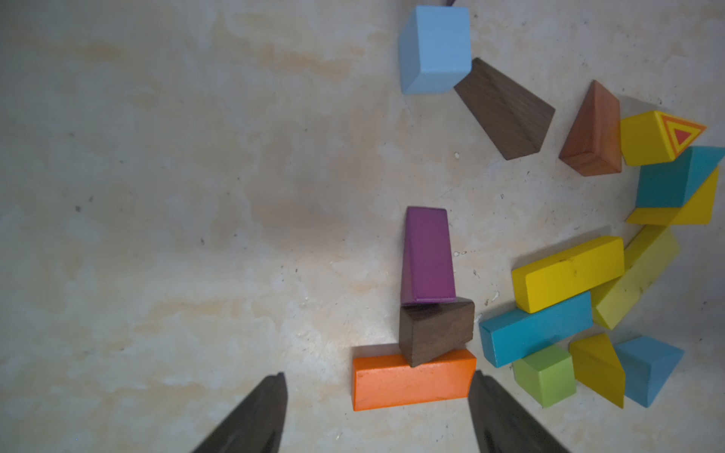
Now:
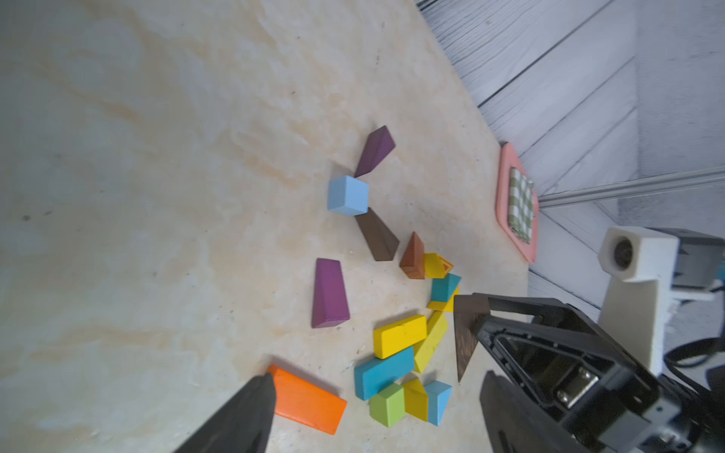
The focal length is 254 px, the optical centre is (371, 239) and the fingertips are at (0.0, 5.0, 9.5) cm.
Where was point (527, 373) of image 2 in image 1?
out of view
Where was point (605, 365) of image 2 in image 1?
out of view
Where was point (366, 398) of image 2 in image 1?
[502, 364]
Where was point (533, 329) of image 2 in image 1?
out of view
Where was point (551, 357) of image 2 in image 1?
out of view
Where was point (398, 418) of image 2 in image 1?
[563, 395]
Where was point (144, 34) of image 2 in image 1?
out of view
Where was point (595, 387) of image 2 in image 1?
out of view
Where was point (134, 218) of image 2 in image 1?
[160, 183]
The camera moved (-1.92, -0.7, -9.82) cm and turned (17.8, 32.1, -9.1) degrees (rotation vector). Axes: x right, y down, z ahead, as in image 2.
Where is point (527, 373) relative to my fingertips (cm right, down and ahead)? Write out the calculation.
Match in image 1: out of view, so can't triangulate
Depth by eye ≈ 17.1 cm
Right of the camera ≈ 10.5 cm
Down from the camera ≈ 8.4 cm
Offset = (right, down, depth) − fingertips = (10.5, 8.4, 17.1) − (0.0, 5.0, 9.5) = (10.5, 3.4, 7.6) cm
If I closed now, would that point be between the fingertips? no
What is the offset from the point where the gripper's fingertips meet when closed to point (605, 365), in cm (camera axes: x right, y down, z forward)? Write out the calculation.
Match in image 1: out of view, so can't triangulate
Depth by eye ≈ 14.6 cm
Right of the camera ≈ 13.5 cm
Down from the camera ≈ 6.8 cm
Offset = (right, down, depth) − fingertips = (13.5, 6.8, 14.6) − (0.0, 5.0, 9.5) = (13.5, 1.8, 5.1) cm
If I closed now, would that point be between the fingertips? no
